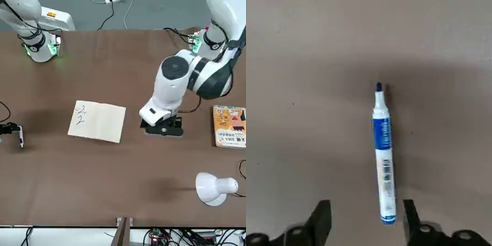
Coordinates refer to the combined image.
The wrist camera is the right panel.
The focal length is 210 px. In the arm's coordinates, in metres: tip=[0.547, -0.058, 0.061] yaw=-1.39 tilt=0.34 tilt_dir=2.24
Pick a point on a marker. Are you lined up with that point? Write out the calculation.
Marker: pixel (383, 154)
Spot straight below the gripper: (385, 179)
Offset right in the image ≈ -0.002 m
Offset up in the image ≈ 0.024 m
Image right, in the arm's axes = (cos(yaw), sin(yaw)) = (cos(-1.39), sin(-1.39)) = (0.180, -0.984)
Image up, in the arm's axes = (-sin(yaw), cos(yaw)) = (0.984, 0.180)
Move = offset right × image right + offset up × image up = -0.002 × (0.180, -0.984) + 0.024 × (0.984, 0.180) = (0.023, 0.006) m
New position = tip + move = (0.547, -0.058) + (0.023, 0.006) = (0.570, -0.052) m
Distance to move = √(0.023² + 0.006²) = 0.024 m
Lined up (within 0.02 m)? 0.024 ≥ 0.02, so no
